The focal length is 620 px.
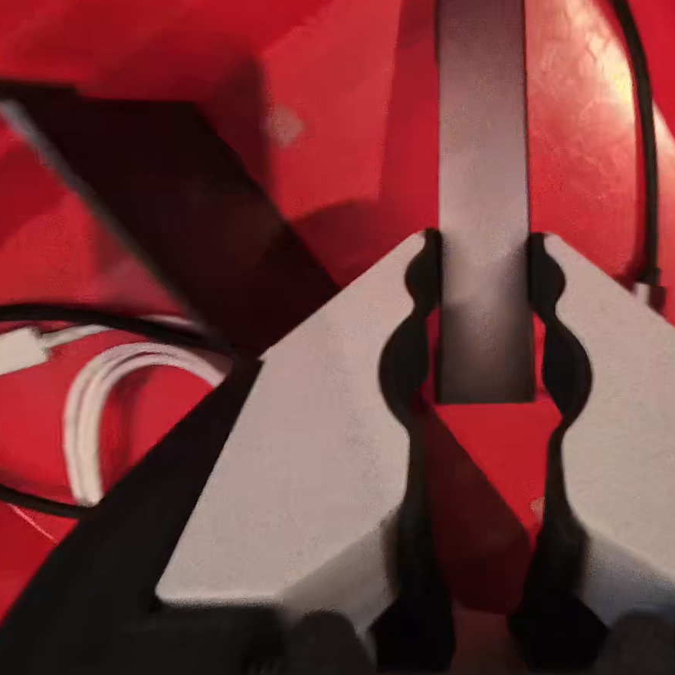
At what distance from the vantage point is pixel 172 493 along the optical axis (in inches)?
3.24

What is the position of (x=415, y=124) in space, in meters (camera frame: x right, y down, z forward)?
(0.025, -0.065, 0.182)

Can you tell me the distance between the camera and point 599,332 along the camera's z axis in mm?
92

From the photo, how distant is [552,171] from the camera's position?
18.0 centimetres

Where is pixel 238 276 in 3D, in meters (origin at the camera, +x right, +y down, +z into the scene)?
(-0.020, -0.015, 0.152)

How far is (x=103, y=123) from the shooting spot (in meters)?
0.142

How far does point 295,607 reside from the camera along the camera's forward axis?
6.8 centimetres

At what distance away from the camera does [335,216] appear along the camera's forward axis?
7.69 inches

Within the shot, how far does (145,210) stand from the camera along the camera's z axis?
0.137 m

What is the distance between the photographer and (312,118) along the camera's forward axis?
0.186m

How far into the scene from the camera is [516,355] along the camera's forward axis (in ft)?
0.437
